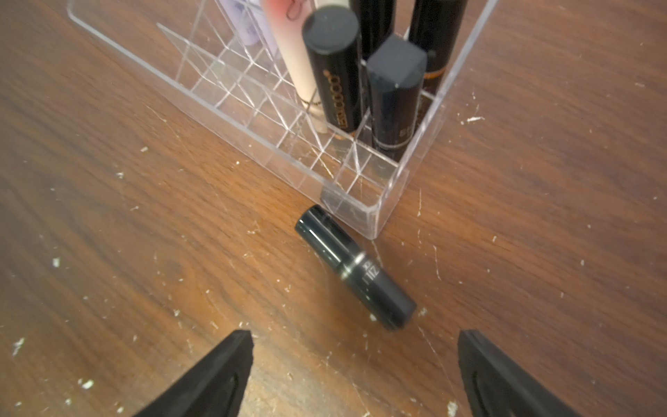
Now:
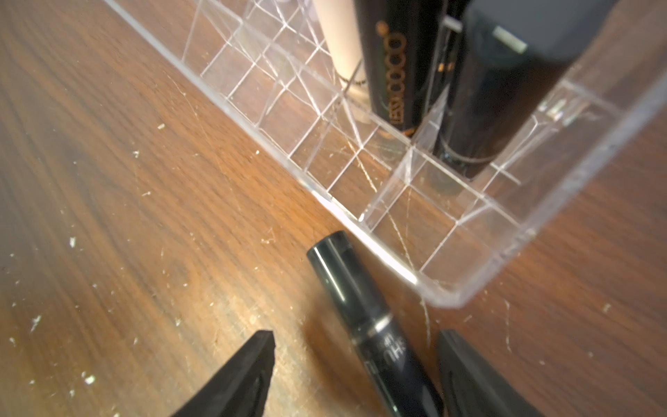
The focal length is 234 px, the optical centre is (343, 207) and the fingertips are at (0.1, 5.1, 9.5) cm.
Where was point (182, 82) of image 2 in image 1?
[162, 111]
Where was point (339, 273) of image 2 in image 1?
[322, 233]
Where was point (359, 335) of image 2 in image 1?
[344, 271]
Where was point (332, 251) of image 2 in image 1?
[314, 220]
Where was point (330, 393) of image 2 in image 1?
[317, 340]
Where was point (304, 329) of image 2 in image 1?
[291, 295]
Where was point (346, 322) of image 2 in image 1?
[332, 266]
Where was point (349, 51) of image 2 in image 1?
[307, 83]
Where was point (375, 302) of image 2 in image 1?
[352, 245]
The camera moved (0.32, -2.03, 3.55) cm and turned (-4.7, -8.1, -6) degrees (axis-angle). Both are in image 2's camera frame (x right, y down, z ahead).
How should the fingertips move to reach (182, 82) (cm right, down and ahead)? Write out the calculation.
In image 1: (162, 111)
Lens distortion: small
With the camera's turn undone = (162, 111) rotated by (4.7, 8.1, 6) degrees = (215, 82)
Parallax in x = 215 - 182 = 33 px
Pixels from centre = 215 - 343 = -128 px
Depth = (focal length · move right - pixels from centre · move ahead) / parallax = (234 · 0.32 - (-128) · 3.55) / 33 = (74.88 - (-454.4)) / 33 = 529.28 / 33 = 16.0 cm
Right of the camera ≈ -11.1 cm
Down from the camera ≈ -8.0 cm
Offset = (right, down, depth) - fingertips = (-11.1, -8.0, 16.0) - (0.1, 5.1, 9.5) = (-11.2, -13.1, 6.5) cm
Is that point where the fingertips would close? no
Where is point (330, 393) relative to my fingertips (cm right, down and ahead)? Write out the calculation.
In image 1: (317, 340)
Lens distortion: small
With the camera's turn undone = (317, 340) rotated by (4.7, 8.1, 6) degrees = (338, 313)
Parallax in y = 313 - 393 = -80 px
Pixels from centre = 313 - 207 = 106 px
Depth = (focal length · move down - pixels from centre · move ahead) / parallax = (234 · (-2.03) - 106 · 3.55) / (-80) = (-475.02 - 376.3) / (-80) = -851.32 / (-80) = 10.6 cm
Right of the camera ≈ -0.6 cm
Down from the camera ≈ 7.9 cm
Offset = (right, down, depth) - fingertips = (-0.6, 7.9, 10.6) - (0.1, 5.1, 9.5) = (-0.7, 2.8, 1.1) cm
Is that point where the fingertips would close? no
